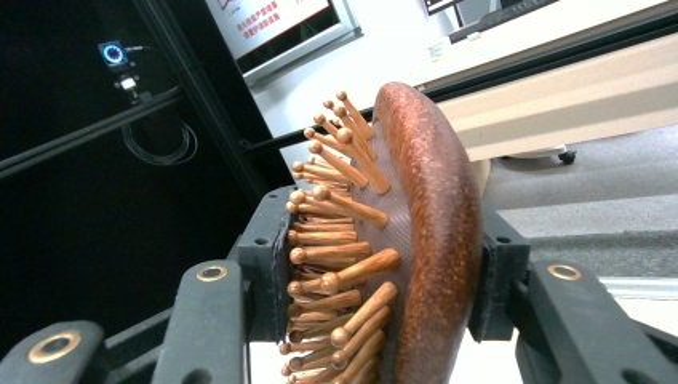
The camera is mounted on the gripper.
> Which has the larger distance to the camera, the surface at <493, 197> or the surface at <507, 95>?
the surface at <493, 197>
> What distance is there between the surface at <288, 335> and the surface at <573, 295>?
~6.7 centimeters
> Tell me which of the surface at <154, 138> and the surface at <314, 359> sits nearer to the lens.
the surface at <314, 359>
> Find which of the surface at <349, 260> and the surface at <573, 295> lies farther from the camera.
the surface at <349, 260>
